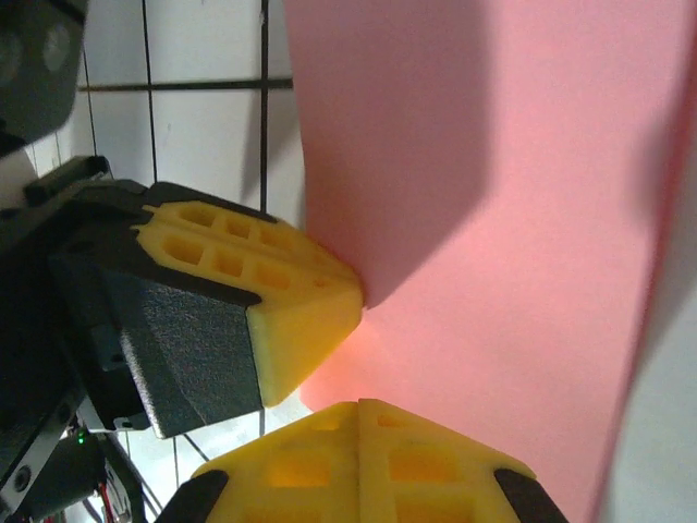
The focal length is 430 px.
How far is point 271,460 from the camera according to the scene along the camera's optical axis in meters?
0.070

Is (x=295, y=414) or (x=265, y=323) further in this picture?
(x=295, y=414)

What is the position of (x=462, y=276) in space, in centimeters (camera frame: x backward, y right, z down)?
(-10.8, 2.9, 0.3)

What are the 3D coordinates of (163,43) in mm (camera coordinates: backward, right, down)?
(-195, -84, -102)

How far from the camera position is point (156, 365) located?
0.107 metres

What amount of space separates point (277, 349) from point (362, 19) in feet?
0.295

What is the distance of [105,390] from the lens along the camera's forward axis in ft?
0.390

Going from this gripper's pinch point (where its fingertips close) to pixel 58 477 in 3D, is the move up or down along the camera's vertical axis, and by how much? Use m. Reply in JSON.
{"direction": "down", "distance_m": 0.160}

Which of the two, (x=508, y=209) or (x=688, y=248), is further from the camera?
(x=508, y=209)

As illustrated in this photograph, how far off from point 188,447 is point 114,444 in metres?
0.192

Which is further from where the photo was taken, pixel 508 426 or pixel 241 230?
pixel 241 230

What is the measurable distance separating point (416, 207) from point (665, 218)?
5.4 centimetres

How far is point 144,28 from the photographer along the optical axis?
208mm

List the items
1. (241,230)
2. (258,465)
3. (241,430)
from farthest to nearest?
(241,430) > (241,230) > (258,465)

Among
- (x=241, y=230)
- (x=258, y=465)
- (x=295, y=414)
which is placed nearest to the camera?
(x=258, y=465)

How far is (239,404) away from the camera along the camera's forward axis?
11.5 cm

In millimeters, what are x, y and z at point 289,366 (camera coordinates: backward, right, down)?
(-113, -16, 26)

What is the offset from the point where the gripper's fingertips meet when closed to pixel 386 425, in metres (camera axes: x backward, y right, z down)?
(0.013, 0.005, -0.005)

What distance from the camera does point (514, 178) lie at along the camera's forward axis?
9.4 centimetres

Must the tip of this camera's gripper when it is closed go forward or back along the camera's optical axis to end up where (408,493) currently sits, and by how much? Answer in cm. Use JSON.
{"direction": "back", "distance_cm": 3.5}

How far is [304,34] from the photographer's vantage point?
131mm

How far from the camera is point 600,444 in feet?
0.298

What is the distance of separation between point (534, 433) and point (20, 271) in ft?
0.399

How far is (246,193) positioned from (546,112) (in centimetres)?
11.5

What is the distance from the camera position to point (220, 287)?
10.2 cm

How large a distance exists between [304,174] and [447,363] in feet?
0.246

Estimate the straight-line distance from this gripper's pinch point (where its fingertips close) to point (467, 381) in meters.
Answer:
0.035
